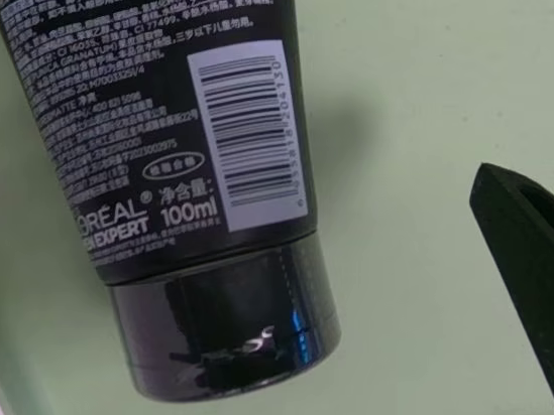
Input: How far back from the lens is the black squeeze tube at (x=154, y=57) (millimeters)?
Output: 128
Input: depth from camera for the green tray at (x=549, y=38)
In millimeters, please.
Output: 163
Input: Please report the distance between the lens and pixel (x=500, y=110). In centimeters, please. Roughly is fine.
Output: 17
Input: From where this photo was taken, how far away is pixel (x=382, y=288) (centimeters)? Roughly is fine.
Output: 18
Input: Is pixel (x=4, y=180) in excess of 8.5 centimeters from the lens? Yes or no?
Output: yes
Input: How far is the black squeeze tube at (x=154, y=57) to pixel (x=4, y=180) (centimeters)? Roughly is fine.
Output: 6
